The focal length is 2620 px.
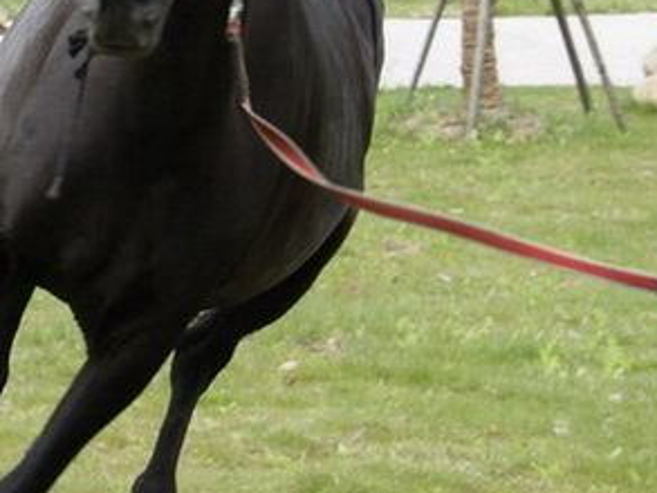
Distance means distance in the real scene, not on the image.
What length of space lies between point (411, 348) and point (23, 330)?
5.13 feet

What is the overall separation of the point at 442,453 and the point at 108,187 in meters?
3.34

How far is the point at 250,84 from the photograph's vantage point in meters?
5.82

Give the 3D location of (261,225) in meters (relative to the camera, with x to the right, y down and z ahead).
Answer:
(-0.15, -0.05, 5.94)

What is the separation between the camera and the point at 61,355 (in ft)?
32.8

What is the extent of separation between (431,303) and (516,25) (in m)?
13.8

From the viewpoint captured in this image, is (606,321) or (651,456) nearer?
(651,456)

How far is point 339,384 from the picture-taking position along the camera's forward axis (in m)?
9.69

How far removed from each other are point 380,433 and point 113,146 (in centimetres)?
358

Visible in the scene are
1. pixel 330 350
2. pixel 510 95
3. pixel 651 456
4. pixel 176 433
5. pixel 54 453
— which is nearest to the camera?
pixel 54 453

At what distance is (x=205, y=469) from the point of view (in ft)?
27.6

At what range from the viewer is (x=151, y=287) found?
5.71 meters

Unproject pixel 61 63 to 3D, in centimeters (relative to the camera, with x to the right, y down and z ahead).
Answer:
(-59, -40, 573)

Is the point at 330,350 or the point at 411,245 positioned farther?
the point at 411,245

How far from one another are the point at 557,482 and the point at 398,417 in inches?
35.9

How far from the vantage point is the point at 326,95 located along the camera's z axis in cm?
636

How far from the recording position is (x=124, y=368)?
18.7ft

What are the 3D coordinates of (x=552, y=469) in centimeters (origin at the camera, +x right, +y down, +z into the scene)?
(72, 72, 854)

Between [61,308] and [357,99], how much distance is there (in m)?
4.05

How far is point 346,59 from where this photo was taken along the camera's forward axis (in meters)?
6.95

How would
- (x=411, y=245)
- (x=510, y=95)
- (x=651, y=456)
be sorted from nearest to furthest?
(x=651, y=456), (x=411, y=245), (x=510, y=95)

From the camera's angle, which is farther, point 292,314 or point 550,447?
point 292,314

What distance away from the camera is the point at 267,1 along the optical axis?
19.3 feet
